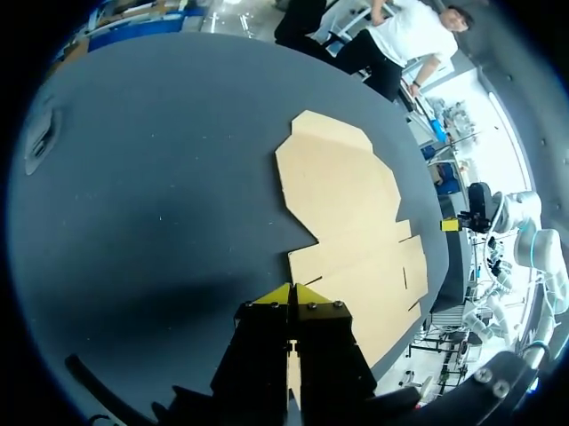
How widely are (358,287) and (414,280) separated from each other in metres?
0.192

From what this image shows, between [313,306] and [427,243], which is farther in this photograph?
[427,243]

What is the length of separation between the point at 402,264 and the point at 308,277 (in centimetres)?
21.7

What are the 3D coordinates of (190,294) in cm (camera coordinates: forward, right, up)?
(12.6, -8.2, -6.1)

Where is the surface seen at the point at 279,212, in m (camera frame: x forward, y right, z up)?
(0.187, -0.013, 0.007)

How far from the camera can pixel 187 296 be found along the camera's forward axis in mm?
124

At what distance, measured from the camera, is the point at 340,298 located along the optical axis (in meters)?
0.203

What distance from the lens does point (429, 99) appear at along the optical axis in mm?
2674

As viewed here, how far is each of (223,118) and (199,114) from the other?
0.093 ft

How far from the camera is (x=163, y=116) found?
0.456 feet

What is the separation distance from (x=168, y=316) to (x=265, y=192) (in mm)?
147

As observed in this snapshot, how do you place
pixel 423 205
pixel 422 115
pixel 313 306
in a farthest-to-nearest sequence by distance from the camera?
pixel 422 115 > pixel 423 205 > pixel 313 306

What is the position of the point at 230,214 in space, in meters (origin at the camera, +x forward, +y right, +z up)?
(0.161, -0.055, 0.004)

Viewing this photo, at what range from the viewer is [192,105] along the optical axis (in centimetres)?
15.9

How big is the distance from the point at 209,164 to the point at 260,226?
77 mm

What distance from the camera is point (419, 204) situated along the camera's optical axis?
40.9 cm

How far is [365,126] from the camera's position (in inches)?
13.47

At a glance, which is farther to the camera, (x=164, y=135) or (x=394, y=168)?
(x=394, y=168)

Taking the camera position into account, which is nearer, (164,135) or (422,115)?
(164,135)

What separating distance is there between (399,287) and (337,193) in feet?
0.676

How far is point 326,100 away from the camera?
11.44 inches

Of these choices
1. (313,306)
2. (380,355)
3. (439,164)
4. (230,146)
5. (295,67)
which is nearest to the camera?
(313,306)

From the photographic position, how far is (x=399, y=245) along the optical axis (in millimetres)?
300
